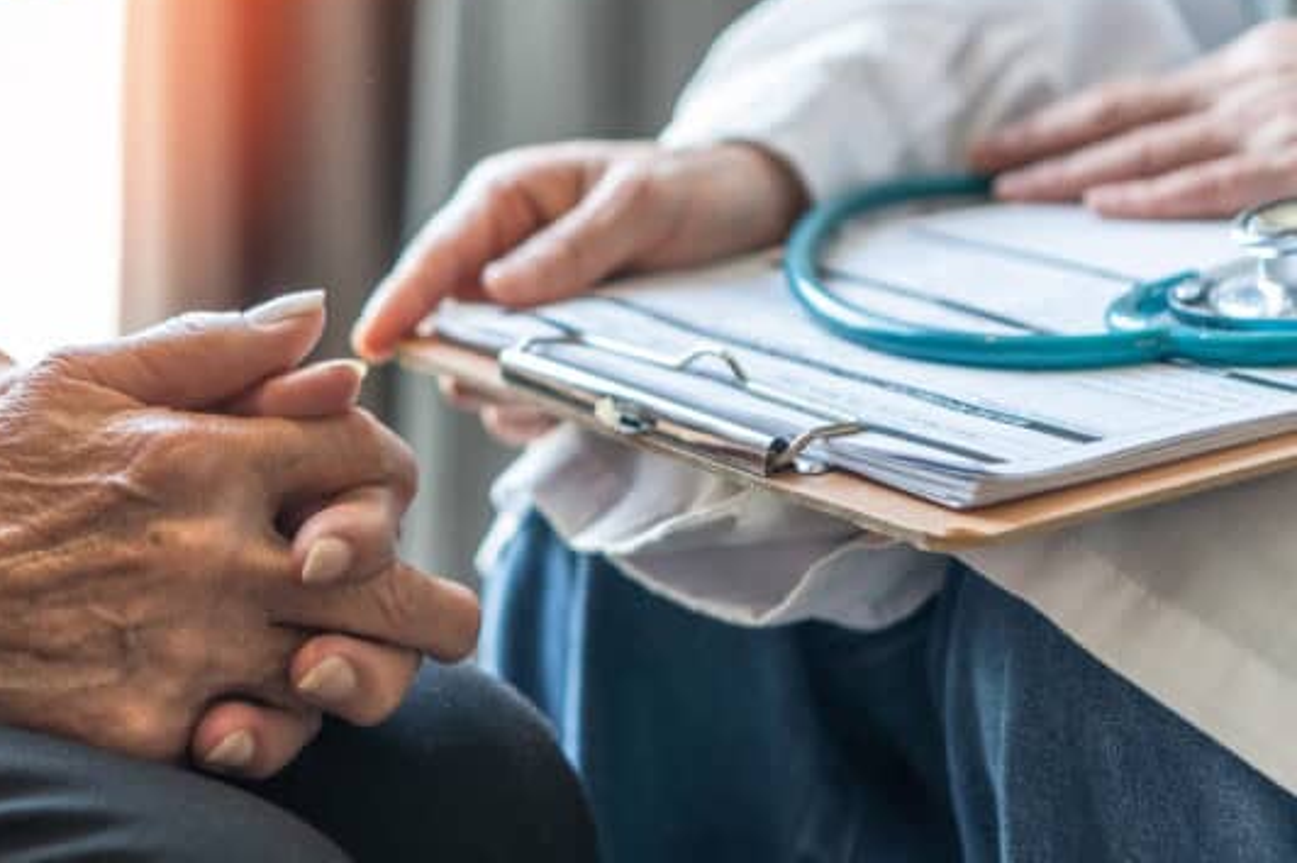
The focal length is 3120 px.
**Point (1127, 647) and the metal clipboard clip @ (671, 413): distance in cm? Round it.**
14 cm.

**how far between point (908, 491) and point (878, 486)
(in cm) Round it.**
1 cm.

**what is distance of the metal clipboard clip to the camera
(in cm) Round it.**
88 cm.

**Can you tell how far point (891, 576) is from the camera in cm? Round it.**
97 cm.

**Report the depth value at point (908, 491). (in cm) Round it.**
81 cm.

**Please tell me the depth of point (878, 486) as seen from the camera. (in cm) Round it.**
82 cm.

**What's the camera depth reading for point (1127, 647) in cm? Round it.**
86 cm.

